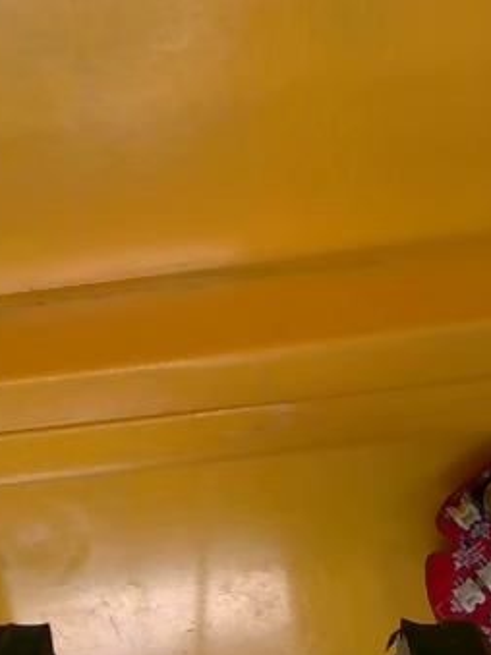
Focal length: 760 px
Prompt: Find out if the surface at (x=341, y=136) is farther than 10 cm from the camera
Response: Yes.

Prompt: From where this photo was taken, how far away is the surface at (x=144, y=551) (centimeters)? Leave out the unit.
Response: 28.6

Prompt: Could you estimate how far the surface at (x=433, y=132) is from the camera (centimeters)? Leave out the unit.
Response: 23.2

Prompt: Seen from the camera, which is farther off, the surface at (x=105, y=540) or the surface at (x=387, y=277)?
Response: surface at (x=105, y=540)

